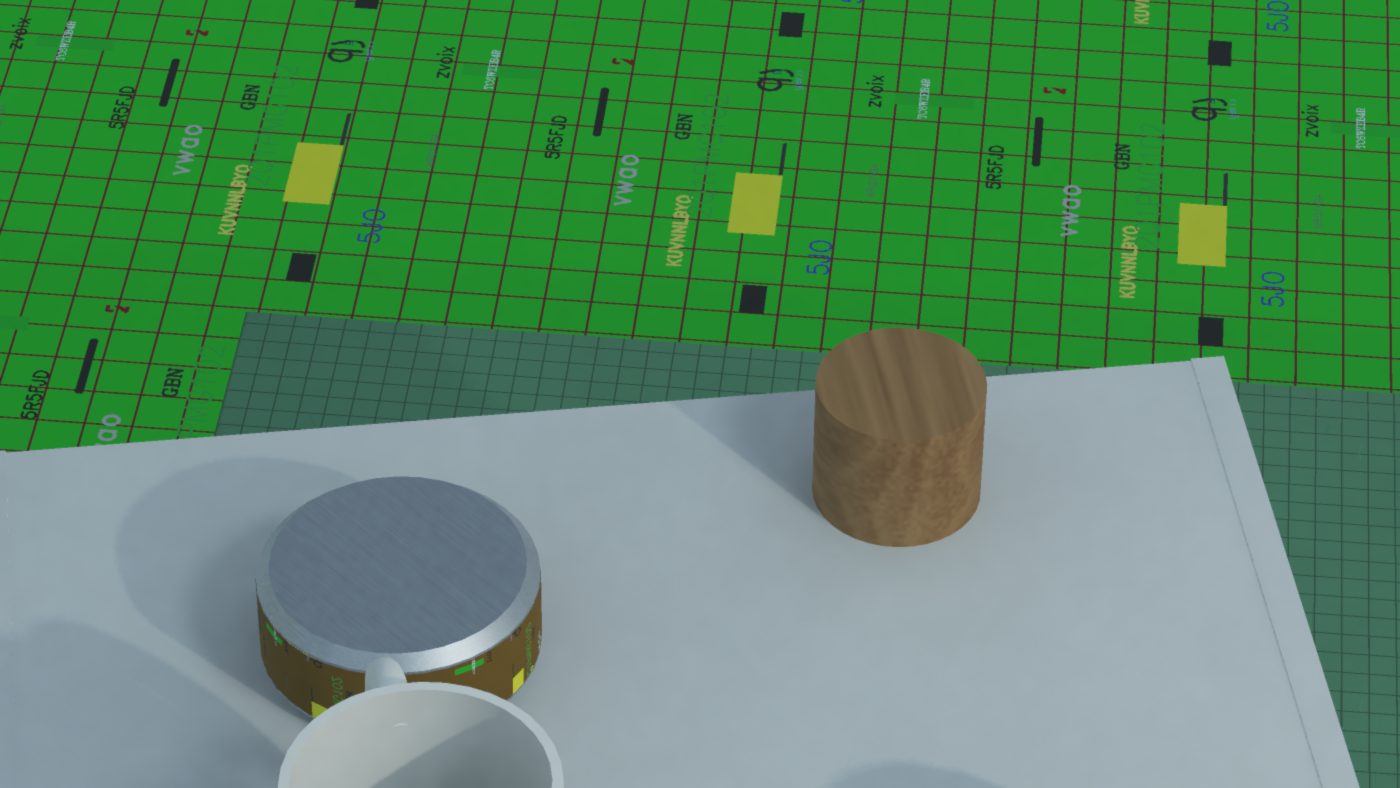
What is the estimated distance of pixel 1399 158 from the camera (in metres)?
3.219

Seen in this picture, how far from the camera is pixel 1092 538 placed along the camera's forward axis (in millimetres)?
1536

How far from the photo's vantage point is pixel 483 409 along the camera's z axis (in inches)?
82.91

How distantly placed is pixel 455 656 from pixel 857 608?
136mm

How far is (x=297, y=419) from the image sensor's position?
6.890 feet

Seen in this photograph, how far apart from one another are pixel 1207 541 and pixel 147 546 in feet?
1.078

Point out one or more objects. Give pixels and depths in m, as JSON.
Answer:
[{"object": "cylinder", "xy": [898, 436], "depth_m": 1.505}]

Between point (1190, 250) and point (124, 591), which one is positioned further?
point (1190, 250)

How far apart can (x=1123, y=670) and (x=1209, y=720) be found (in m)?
0.032

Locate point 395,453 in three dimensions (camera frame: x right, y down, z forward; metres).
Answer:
(-0.096, 0.019, 1.563)

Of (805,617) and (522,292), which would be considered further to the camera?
(522,292)

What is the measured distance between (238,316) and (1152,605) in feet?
5.370

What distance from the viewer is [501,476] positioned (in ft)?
5.103

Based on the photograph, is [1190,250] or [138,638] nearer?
[138,638]

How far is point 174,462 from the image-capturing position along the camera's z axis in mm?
1559

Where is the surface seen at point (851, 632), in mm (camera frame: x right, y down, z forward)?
(46, 73, 1504)

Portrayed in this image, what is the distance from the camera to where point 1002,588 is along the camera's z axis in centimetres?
151.9

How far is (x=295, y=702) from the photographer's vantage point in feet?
4.824
